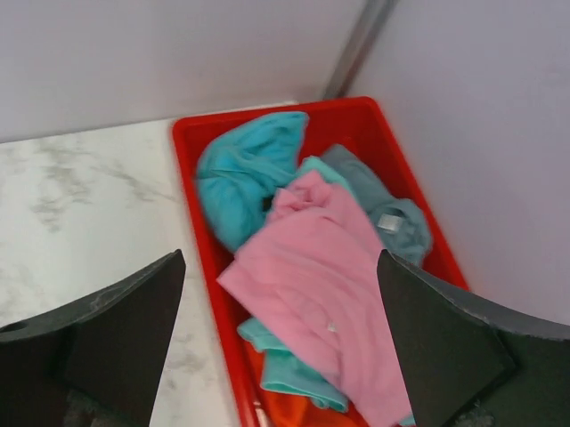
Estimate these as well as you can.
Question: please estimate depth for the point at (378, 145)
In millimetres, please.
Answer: 493 mm

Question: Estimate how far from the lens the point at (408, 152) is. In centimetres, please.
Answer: 46 cm

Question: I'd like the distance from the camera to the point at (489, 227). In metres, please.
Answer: 0.37 m

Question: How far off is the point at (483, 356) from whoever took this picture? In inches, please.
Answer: 3 in

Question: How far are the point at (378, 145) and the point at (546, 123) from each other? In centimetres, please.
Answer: 22 cm

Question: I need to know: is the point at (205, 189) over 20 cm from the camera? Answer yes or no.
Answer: Yes

